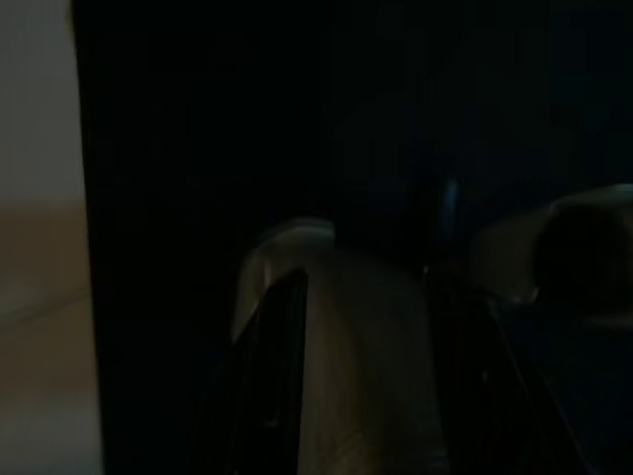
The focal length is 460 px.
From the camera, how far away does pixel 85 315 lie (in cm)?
52.9

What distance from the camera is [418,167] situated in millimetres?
604

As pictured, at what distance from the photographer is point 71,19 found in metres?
0.455

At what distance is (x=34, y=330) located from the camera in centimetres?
52.3

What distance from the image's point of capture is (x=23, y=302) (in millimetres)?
511

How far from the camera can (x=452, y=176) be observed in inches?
23.86

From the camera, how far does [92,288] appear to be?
0.523 metres

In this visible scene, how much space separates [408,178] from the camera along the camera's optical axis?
0.603 meters

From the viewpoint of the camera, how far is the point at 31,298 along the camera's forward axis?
51.2 cm

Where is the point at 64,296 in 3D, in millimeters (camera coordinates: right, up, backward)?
(-280, -65, -518)
